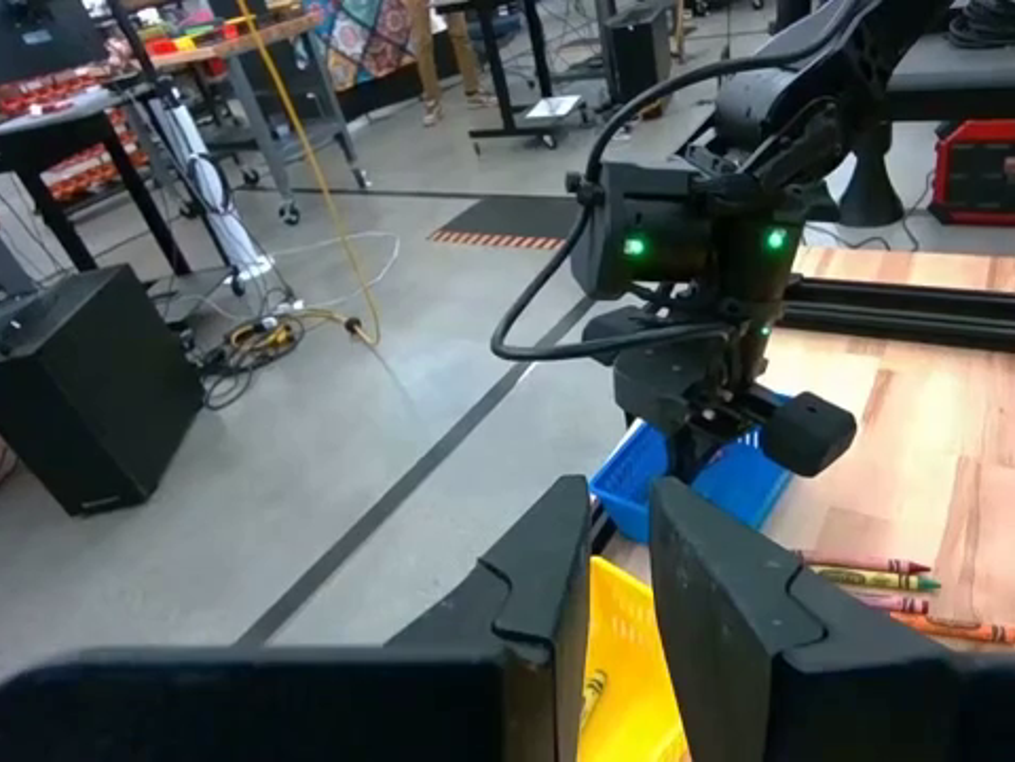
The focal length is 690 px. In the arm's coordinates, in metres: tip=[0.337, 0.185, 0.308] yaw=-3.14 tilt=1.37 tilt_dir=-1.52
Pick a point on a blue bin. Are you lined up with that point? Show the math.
Blue bin: pixel (743, 483)
Spot straight below the gripper: below the picture
Offset right in the picture ≈ 0.074 m
Offset up in the picture ≈ 0.331 m
Picture right, in the arm's axes = (cos(yaw), sin(yaw)) = (cos(-3.14), sin(-3.14)) = (-1.000, -0.002)
Picture up, in the arm's axes = (-sin(yaw), cos(yaw)) = (0.002, -1.000)
Move = offset right · picture right + offset up · picture up = 0.074 · (-1.000, -0.002) + 0.331 · (0.002, -1.000) = (-0.073, -0.331) m
New position = tip + move = (0.337, 0.185) + (-0.073, -0.331) = (0.264, -0.146) m
Length of the move = √((-0.073)² + (-0.331)²) = 0.339 m
Lined up (within 0.02 m)? 0.339 ≥ 0.02, so no
